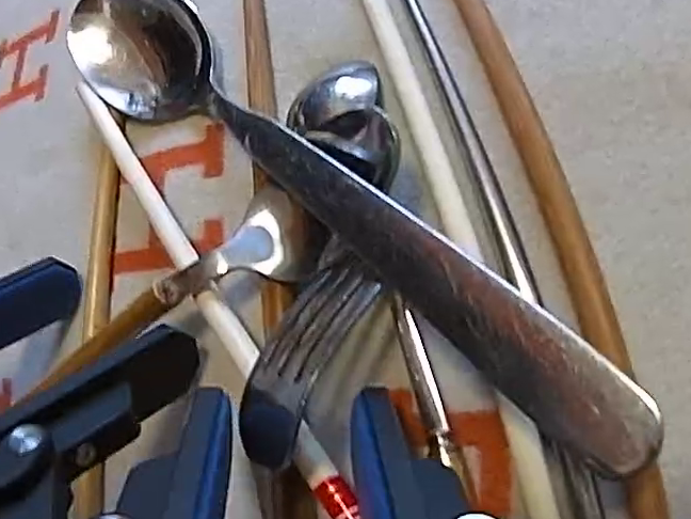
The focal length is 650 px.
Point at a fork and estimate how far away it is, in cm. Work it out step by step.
Position in the image: (342, 289)
Endpoints: (249, 456), (355, 256)
Apparent span = sqrt((355 - 249)^2 + (456 - 256)^2) = 226 px
Physical span ≈ 4.6 cm
Distance from the camera = focal length * physical span / apparent span = 650 * 4.6 / 226 = 13.2 cm
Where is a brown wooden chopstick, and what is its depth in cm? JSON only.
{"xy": [645, 491], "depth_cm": 9.4}
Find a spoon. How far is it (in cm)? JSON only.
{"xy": [141, 48], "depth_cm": 18.3}
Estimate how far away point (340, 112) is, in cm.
15.0
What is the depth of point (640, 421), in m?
0.095
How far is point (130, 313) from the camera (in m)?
0.155
